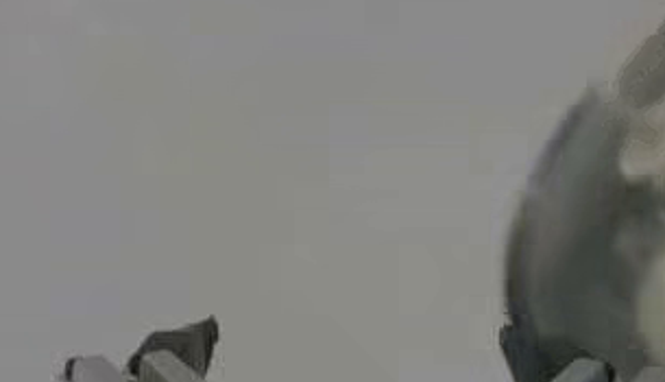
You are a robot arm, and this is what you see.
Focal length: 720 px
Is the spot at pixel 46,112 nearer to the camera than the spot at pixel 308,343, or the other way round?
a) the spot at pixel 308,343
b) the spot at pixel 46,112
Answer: b
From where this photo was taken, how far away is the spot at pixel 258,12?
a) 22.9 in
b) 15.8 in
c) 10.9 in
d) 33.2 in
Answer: a
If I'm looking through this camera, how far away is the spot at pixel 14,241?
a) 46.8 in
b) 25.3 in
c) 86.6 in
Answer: b
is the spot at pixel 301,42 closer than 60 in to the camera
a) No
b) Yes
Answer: b
